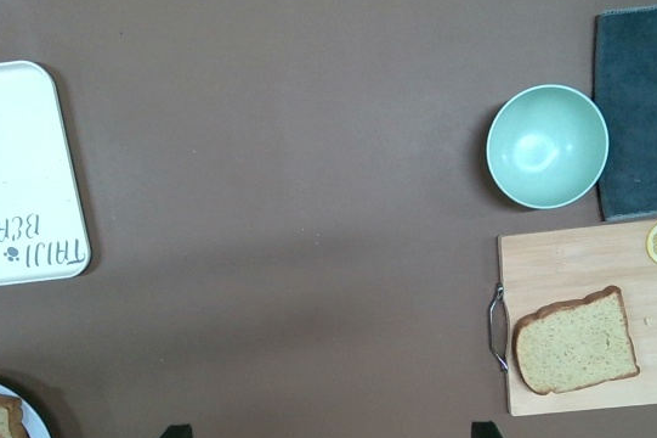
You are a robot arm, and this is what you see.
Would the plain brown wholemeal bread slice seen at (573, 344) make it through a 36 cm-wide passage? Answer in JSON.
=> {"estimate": true}
